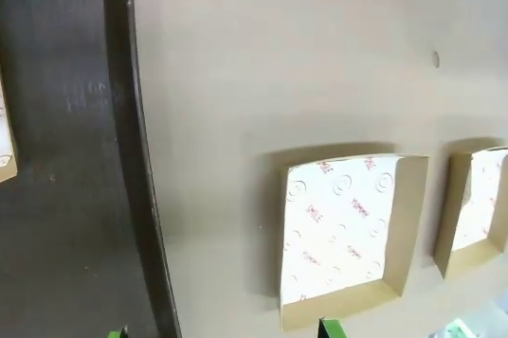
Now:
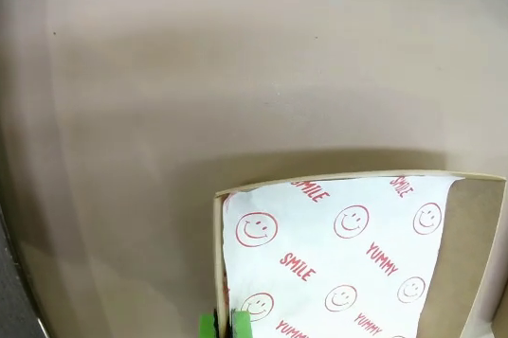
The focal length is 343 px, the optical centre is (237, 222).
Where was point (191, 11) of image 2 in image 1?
[256, 67]
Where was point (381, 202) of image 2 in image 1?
[355, 173]
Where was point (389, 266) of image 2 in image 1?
[363, 212]
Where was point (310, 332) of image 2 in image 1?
[319, 259]
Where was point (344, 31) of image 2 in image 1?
[334, 78]
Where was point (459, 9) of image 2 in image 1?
[400, 57]
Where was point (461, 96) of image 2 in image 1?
[399, 109]
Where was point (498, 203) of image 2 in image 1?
[423, 170]
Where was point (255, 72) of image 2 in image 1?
[288, 103]
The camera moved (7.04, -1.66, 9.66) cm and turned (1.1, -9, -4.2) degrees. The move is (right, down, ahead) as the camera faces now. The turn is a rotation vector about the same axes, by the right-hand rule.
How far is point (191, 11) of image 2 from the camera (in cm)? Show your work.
Match in image 1: (256, 67)
Lens distortion: too large to triangulate
Estimated depth ≈ 11.3 cm
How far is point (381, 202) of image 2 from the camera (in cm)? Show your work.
Match in image 1: (355, 173)
Lens distortion: too large to triangulate
Estimated depth ≈ 14.8 cm
